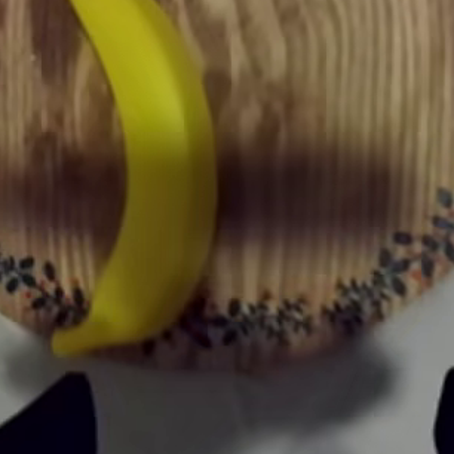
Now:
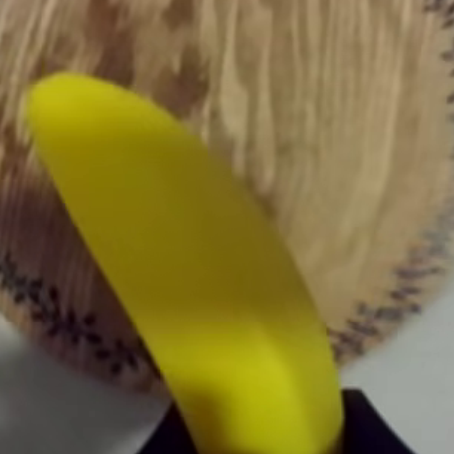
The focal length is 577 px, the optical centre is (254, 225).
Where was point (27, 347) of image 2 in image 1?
[39, 344]
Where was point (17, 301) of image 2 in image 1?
[10, 291]
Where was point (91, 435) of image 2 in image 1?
[142, 433]
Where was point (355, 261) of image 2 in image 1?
[419, 138]
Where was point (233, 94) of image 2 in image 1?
out of view
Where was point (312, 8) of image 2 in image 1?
out of view
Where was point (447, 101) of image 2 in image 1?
out of view
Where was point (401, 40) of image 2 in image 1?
out of view
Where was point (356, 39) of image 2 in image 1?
out of view
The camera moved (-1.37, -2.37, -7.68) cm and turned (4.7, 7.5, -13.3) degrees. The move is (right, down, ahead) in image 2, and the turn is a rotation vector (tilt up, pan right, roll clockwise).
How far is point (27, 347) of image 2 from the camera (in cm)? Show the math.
Match in image 1: (39, 344)
Lens distortion: too large to triangulate
Depth by eye: about 31.3 cm
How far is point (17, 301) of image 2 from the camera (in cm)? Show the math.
Match in image 1: (10, 291)
Lens distortion: too large to triangulate
Depth by eye: about 30.3 cm
